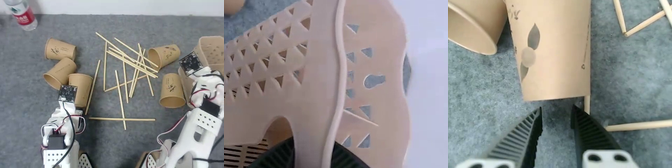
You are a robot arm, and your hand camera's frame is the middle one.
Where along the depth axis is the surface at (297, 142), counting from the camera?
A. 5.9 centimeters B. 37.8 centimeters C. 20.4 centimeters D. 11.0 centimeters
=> D. 11.0 centimeters
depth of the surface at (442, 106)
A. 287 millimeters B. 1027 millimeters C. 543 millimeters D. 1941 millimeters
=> C. 543 millimeters
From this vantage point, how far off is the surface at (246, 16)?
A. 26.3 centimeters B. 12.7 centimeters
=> A. 26.3 centimeters
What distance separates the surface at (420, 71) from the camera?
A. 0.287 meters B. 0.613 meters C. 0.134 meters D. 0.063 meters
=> B. 0.613 meters
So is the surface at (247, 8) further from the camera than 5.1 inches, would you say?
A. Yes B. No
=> A. Yes
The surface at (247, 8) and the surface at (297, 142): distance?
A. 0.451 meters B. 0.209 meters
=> B. 0.209 meters
